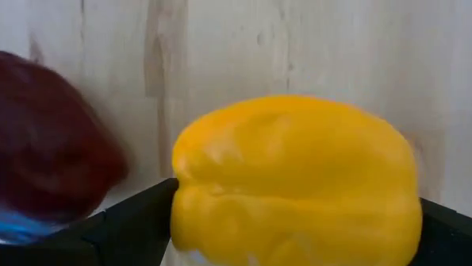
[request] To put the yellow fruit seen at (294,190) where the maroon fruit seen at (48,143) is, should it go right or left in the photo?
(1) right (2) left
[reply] (2) left
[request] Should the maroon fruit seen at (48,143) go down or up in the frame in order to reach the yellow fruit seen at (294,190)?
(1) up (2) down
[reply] (2) down
